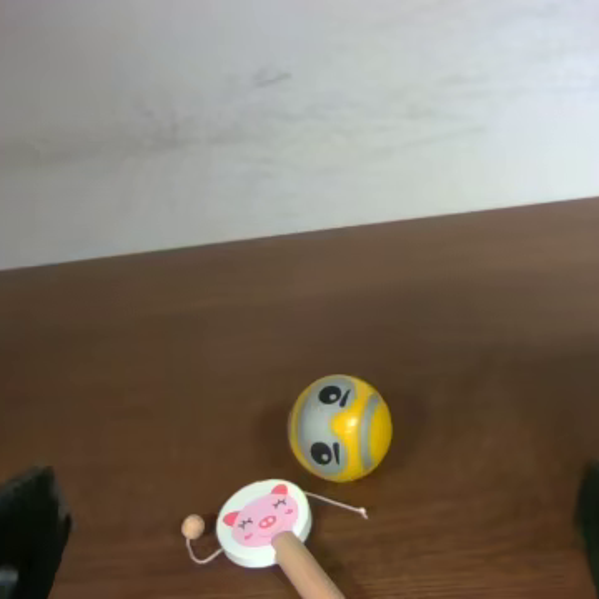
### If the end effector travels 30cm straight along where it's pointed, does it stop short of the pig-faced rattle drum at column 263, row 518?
No

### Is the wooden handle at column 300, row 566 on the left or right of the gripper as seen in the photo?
left

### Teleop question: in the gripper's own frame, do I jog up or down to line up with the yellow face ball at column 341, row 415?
down

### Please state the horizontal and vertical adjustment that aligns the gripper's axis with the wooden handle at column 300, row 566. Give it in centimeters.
left: 1.2, then down: 15.3

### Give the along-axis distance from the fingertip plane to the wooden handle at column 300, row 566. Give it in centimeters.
10.3

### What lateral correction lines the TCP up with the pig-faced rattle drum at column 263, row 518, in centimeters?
left: 3.3

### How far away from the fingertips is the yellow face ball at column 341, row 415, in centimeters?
18.8

